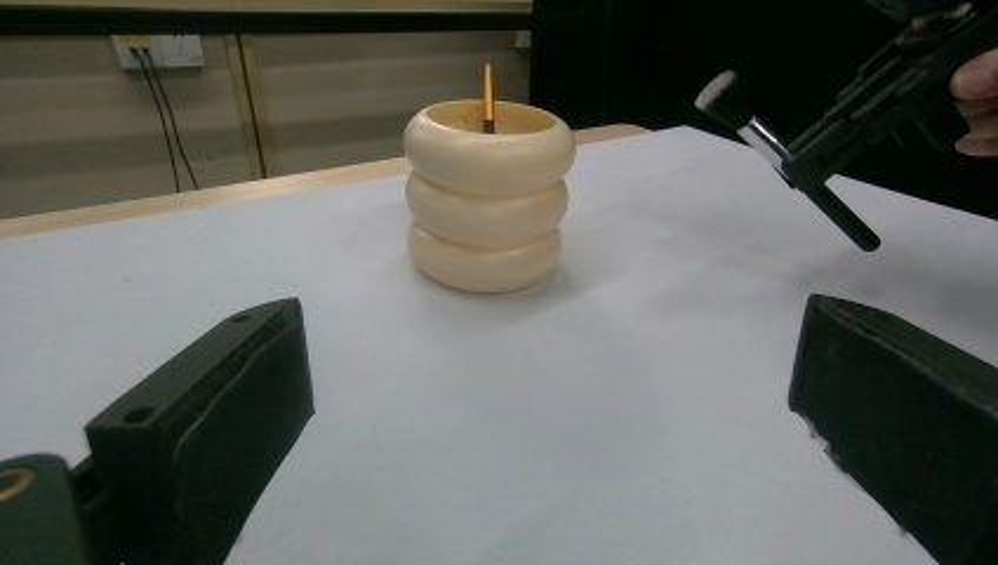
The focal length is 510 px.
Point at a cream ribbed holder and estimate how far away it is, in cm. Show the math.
Location: (486, 191)
Endpoints: (406, 195), (566, 195)
Span in the image = 566 - 406 = 160 px
Real span ~ 9.5 cm
Depth = focal length * real span / span in the image = 510 * 9.5 / 160 = 30.3 cm
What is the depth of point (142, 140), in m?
1.23
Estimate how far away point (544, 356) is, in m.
0.27
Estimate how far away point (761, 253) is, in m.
0.39
